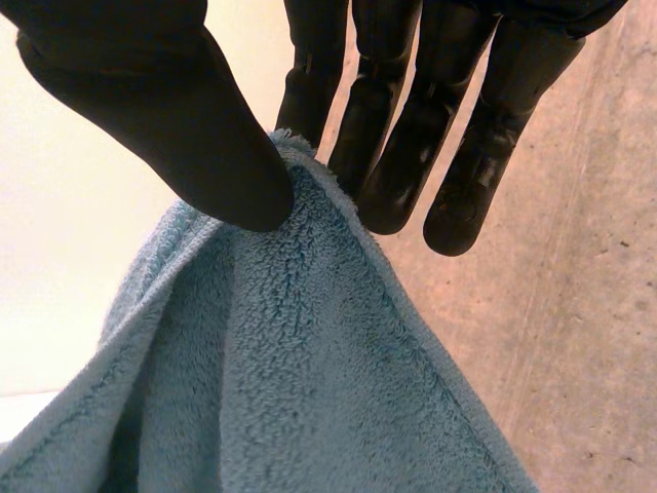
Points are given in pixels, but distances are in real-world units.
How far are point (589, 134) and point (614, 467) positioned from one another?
0.434 meters

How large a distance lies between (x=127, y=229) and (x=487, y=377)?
61.3 cm

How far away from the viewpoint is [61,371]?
0.626 m

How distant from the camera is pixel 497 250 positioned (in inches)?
24.10

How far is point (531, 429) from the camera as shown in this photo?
1.799 feet

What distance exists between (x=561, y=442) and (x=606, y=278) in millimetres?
222

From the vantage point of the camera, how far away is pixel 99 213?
24.87 inches

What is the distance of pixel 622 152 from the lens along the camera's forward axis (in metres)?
0.534

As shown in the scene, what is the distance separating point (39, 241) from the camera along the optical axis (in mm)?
576

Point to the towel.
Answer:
[307,390]

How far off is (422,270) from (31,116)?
618 mm

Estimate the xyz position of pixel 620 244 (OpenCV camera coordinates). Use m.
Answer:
(0.384, 0.002, 0.521)

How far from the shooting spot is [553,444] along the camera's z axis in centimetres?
53.0

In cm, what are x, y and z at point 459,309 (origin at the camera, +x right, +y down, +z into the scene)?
(21.0, 10.4, 63.2)

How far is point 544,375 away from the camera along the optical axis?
21.61 inches
